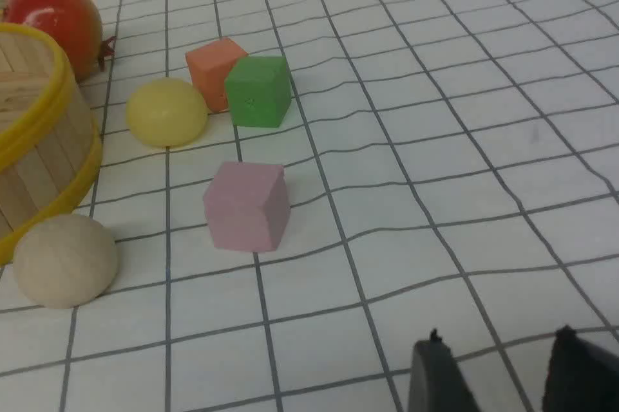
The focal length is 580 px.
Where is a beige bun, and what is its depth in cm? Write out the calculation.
Location: (65, 260)
Endpoints: (18, 285), (114, 237)
Size in pixels = √((114 - 18)² + (285 - 237)²) = 107 px
Real size ≈ 5.4 cm
Depth = focal length × real size / size in pixels = 580 × 5.4 / 107 = 29.3 cm
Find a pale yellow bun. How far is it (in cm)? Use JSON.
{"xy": [165, 112], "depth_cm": 39.5}
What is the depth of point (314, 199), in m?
0.35
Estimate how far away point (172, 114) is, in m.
0.40
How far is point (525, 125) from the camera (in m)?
0.36
